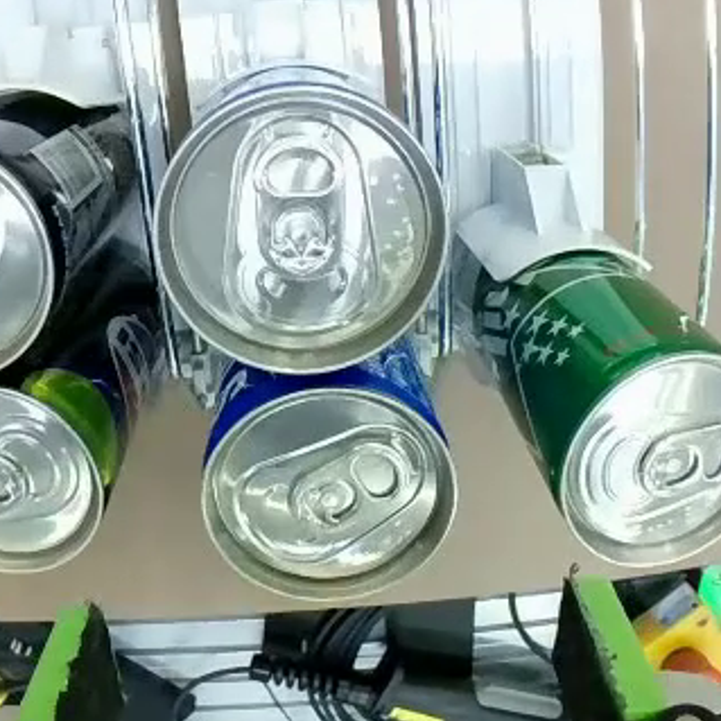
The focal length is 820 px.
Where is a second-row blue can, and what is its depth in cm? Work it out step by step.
Pixel: (331, 489)
Edge pixels: (205, 493), (451, 461)
Size in pixels = sqrt((451 - 205)**2 + (493 - 461)**2) = 248 px
Actual size ~ 5.0 cm
Depth = focal length * actual size / size in pixels = 820 * 5.0 / 248 = 16.5 cm
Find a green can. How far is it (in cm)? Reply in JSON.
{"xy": [647, 426], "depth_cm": 15.6}
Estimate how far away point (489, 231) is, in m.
0.244
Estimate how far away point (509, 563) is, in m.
0.344
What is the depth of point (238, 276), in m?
0.142
